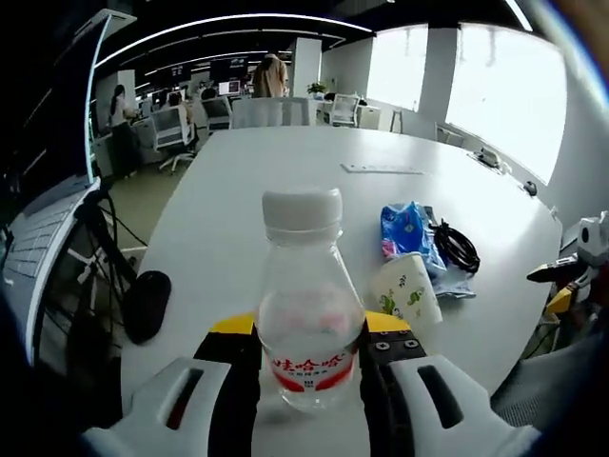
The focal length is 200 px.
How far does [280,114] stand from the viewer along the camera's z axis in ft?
3.26

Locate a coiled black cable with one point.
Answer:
[457, 248]

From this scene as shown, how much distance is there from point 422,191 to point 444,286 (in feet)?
1.05

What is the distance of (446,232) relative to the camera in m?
0.30

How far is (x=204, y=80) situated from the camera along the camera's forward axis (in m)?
2.22

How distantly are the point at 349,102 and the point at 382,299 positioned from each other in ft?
11.16

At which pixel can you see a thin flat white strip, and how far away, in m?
(383, 168), 0.559 m

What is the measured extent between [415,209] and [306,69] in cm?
583.8

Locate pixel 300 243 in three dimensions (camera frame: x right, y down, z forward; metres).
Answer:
(-0.004, 0.006, 0.068)

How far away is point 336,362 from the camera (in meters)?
0.08

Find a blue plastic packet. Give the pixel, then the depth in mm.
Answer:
(405, 227), 298 mm

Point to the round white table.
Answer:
[248, 182]

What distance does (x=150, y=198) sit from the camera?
5.559 ft

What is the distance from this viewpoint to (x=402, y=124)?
1.33m

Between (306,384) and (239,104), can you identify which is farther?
(239,104)

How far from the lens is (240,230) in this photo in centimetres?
30.6

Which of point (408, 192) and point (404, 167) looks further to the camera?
point (404, 167)

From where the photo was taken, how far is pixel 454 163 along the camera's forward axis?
801mm

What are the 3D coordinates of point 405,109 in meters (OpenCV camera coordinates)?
(1.650, -2.045, 2.770)

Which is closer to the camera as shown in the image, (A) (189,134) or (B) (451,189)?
(B) (451,189)

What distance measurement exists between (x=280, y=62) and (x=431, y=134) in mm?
2026
